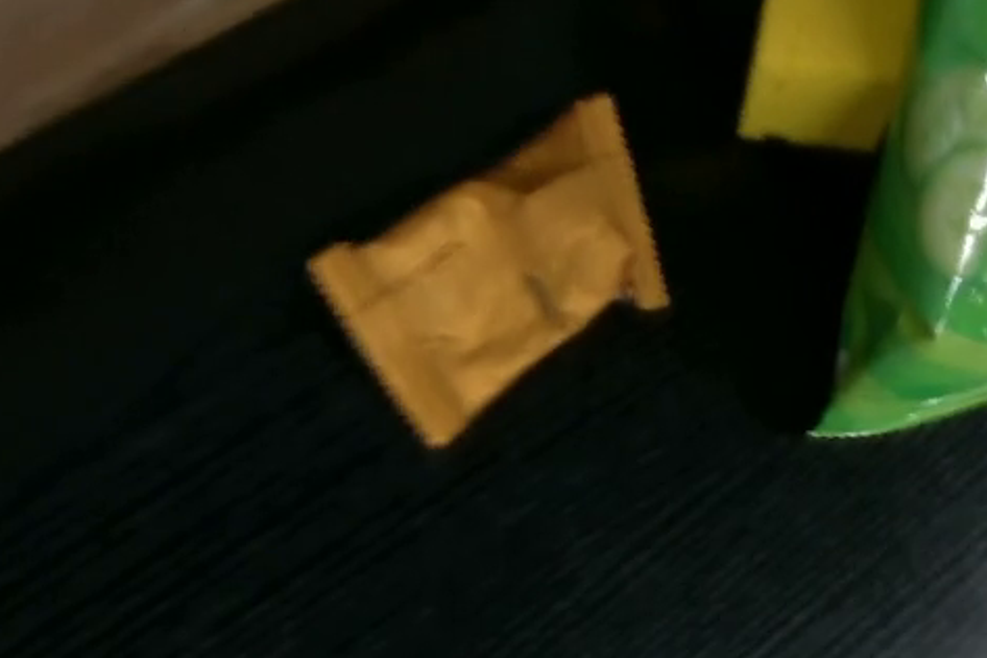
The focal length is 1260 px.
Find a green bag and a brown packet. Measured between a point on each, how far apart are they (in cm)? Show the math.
Green bag: pixel (929, 345), depth ≈ 30.8 cm
Brown packet: pixel (512, 260), depth ≈ 32.6 cm
Offset in the image plane ≈ 10.1 cm
Depth offset = 32.6 − 30.8 = 1.8 cm
Distance = √(offset in the image plane² + depth offset²) = √(10.1² + 1.8²) = 10.3 cm
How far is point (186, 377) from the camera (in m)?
0.304
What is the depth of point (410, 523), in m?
0.309
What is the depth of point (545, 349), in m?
0.323
